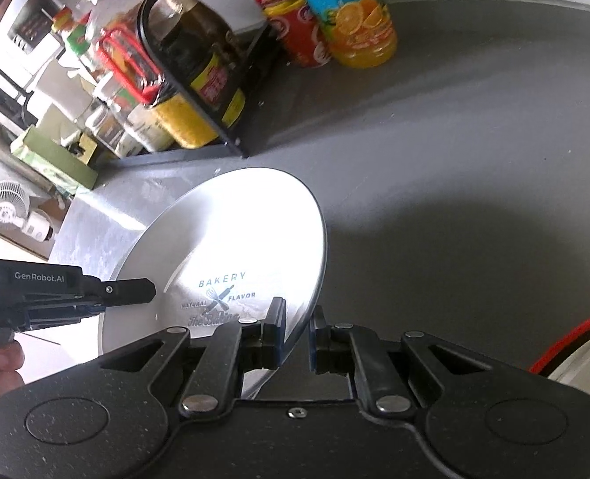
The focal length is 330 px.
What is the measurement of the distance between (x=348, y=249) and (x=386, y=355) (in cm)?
19.5

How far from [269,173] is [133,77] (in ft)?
0.733

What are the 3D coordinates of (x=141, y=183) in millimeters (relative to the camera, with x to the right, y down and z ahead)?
(-228, -81, 446)

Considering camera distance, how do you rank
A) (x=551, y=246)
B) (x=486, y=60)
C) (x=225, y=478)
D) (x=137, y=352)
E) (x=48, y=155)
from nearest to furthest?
(x=225, y=478) → (x=137, y=352) → (x=551, y=246) → (x=486, y=60) → (x=48, y=155)

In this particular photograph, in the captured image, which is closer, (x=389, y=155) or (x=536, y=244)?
(x=536, y=244)

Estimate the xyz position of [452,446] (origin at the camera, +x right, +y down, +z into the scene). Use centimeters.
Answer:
(2.6, 3.5, 4.2)

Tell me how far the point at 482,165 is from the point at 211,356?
267mm

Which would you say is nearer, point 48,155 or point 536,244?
point 536,244

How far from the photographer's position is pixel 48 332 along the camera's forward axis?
1.377ft

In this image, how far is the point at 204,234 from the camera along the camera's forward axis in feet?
0.748

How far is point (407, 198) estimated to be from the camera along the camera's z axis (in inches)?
10.45

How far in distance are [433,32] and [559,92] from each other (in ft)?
0.589

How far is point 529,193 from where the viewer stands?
0.717ft

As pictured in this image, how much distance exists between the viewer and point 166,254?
230mm

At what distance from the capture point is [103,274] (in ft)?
1.316

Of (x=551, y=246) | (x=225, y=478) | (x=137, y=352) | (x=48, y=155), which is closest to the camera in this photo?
(x=225, y=478)

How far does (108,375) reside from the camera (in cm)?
6.0

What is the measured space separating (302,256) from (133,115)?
359mm

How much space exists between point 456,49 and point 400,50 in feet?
0.229

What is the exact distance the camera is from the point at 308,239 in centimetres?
15.7

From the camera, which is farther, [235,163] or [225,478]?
[235,163]

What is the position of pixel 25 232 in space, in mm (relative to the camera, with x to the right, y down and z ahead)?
(-1212, -19, 1105)

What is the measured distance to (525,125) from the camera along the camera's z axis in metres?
0.240
